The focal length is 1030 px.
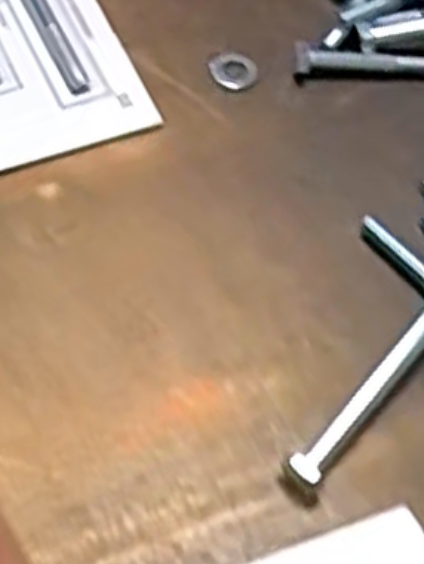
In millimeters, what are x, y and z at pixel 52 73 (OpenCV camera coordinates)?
(-79, -104, 501)

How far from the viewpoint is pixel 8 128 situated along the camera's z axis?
1.590ft

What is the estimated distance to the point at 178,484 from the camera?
1.330ft

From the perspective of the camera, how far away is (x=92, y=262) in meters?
0.46

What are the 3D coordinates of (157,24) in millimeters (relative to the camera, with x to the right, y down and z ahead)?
(-29, -139, 546)

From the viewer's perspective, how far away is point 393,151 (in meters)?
0.50

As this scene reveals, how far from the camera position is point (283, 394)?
43.1 centimetres

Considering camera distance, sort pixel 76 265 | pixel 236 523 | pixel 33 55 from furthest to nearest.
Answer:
pixel 33 55, pixel 76 265, pixel 236 523

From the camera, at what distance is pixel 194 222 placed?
0.47m

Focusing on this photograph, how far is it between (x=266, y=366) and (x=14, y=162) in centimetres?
15.1

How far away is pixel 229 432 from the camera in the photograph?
1.374ft

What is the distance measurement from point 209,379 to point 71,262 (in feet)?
0.27

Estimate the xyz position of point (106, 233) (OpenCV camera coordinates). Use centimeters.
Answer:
(-4.8, -2.2, 46.7)

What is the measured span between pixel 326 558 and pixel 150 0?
0.32 meters

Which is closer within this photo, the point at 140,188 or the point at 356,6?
the point at 140,188

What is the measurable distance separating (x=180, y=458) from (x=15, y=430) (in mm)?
65

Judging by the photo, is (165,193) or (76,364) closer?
(76,364)

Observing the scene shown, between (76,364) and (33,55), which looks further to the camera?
(33,55)

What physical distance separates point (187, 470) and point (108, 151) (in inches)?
6.30

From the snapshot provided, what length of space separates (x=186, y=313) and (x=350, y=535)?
116mm

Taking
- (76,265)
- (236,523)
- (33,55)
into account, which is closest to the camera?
(236,523)

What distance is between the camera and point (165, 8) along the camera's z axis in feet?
1.82

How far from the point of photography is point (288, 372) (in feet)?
1.43
